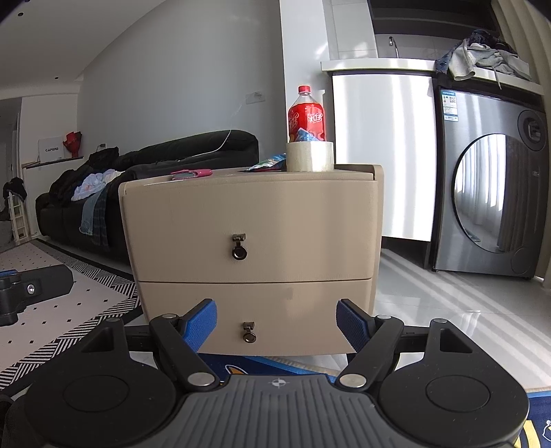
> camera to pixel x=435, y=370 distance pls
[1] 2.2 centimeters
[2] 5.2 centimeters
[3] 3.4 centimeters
[2]
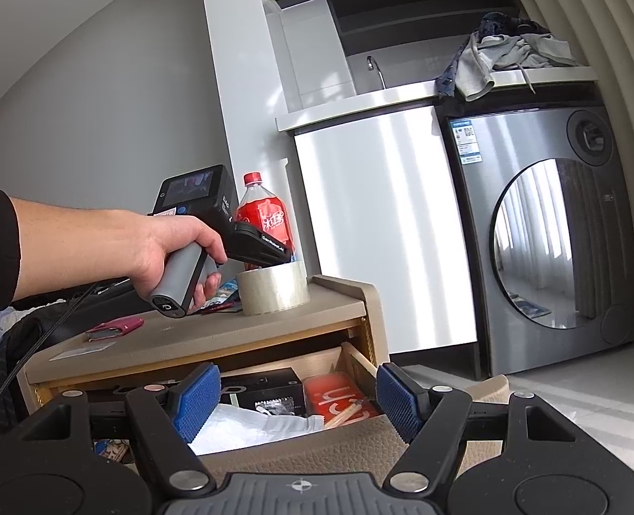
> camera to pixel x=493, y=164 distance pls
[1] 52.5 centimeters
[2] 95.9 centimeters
[2]
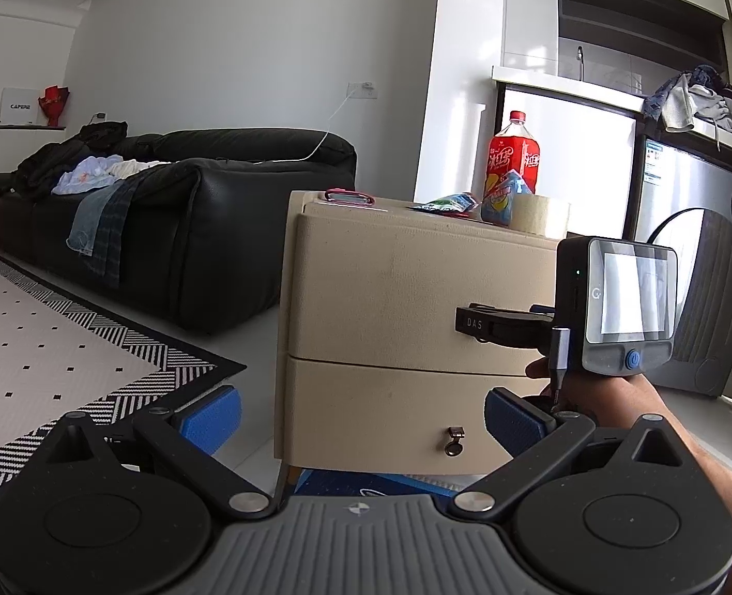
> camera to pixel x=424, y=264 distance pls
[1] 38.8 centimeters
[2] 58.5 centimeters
[1]
